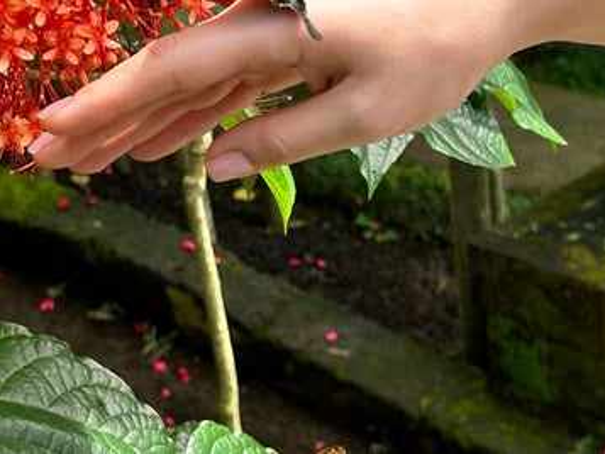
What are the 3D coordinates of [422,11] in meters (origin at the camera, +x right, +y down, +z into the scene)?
(0.06, -0.10, 0.68)

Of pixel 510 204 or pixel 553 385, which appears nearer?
pixel 553 385

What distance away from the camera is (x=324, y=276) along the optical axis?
282 cm

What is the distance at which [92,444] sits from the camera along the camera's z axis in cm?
90

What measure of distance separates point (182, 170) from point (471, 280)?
1.75ft

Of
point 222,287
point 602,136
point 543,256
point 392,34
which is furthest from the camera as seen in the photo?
point 602,136

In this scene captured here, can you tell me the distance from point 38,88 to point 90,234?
1.81 m

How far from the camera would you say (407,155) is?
3.08m

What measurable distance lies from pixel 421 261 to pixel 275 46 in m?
2.23

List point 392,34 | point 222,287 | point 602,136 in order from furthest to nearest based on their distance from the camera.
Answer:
point 602,136
point 222,287
point 392,34

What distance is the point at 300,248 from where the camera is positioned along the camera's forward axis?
9.54ft

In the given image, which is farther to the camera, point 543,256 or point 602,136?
point 602,136

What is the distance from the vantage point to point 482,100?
4.03ft

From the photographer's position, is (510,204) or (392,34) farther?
(510,204)

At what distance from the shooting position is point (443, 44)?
682mm

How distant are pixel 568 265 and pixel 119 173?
4.41ft

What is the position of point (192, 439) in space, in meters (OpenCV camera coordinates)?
(-0.08, 0.15, 0.95)

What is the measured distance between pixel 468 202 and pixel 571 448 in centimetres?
44

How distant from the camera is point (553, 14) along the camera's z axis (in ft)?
2.33

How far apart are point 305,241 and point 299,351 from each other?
20.6 inches

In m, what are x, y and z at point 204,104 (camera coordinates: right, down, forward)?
(-0.05, -0.06, 0.69)

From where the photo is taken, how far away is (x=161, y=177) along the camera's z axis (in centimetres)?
319

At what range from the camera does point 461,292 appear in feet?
7.67
